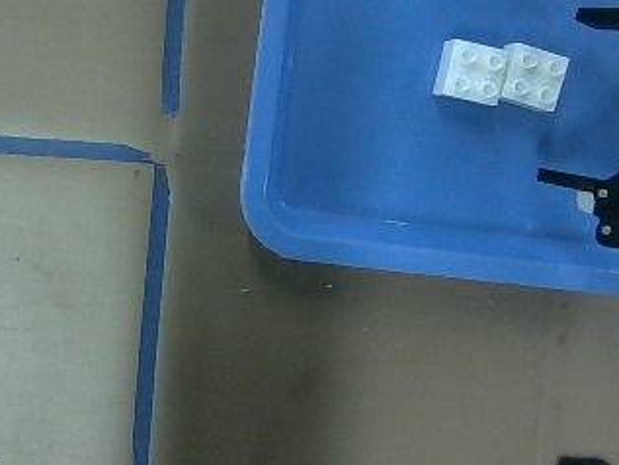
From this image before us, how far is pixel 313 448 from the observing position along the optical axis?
0.55m

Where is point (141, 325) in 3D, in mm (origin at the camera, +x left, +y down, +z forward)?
(97, 54, 524)

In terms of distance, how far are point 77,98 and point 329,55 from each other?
14.7 cm

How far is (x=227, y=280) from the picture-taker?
0.53 metres

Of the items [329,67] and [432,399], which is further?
[432,399]

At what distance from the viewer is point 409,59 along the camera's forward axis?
53.0 centimetres

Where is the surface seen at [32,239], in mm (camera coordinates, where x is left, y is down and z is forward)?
(158, 5, 507)

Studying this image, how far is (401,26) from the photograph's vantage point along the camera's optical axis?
52.7 centimetres

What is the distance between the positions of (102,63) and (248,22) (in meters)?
0.09

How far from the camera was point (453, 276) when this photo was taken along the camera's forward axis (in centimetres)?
52.0

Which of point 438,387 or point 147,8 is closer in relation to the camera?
point 147,8

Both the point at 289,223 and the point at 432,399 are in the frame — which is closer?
the point at 289,223

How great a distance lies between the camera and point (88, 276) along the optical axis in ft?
1.69

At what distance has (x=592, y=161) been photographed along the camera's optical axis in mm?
559

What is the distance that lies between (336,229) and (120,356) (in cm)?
14.5

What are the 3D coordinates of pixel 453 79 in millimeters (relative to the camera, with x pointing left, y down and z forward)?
(-81, -87, 517)

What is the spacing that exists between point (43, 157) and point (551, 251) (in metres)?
0.30

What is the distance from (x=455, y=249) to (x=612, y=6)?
0.17 meters

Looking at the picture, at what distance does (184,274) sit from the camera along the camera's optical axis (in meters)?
0.53

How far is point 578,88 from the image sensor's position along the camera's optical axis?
0.55m

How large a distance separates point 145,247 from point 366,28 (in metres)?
0.18
